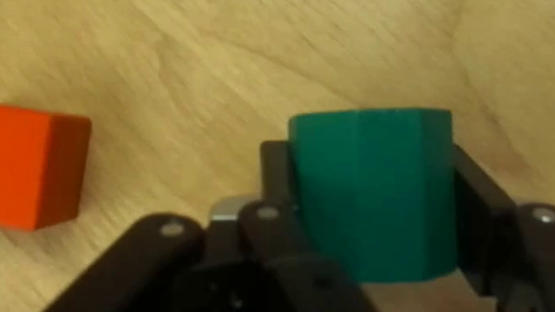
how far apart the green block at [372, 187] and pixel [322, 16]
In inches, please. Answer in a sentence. A string stretched from the green block at [372, 187] to pixel [322, 16] would measure 2.8in.
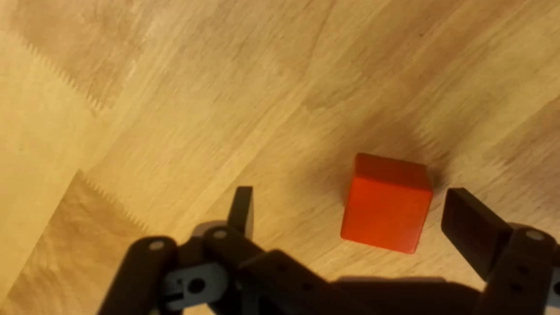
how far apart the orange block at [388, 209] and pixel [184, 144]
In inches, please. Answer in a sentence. A string stretched from the orange block at [388, 209] to pixel [184, 144] would measure 4.4in.
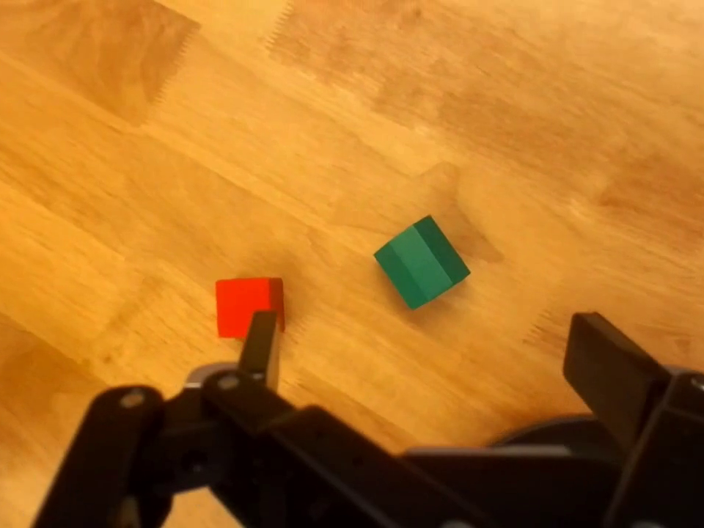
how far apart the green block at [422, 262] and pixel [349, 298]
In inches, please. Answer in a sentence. A string stretched from the green block at [422, 262] to pixel [349, 298] would measure 2.4in.
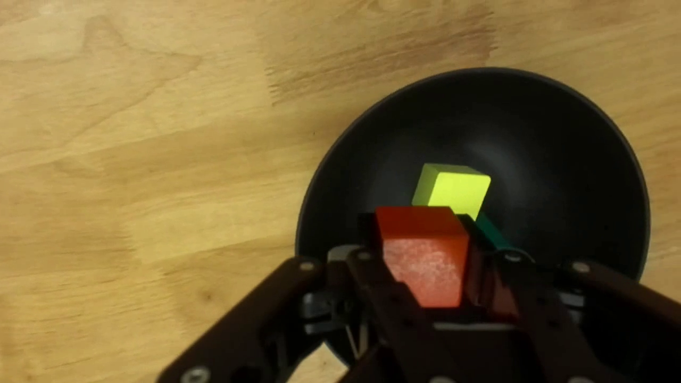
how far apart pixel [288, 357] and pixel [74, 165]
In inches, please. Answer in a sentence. A string stretched from pixel [288, 357] to pixel [74, 165] would measure 8.2in.
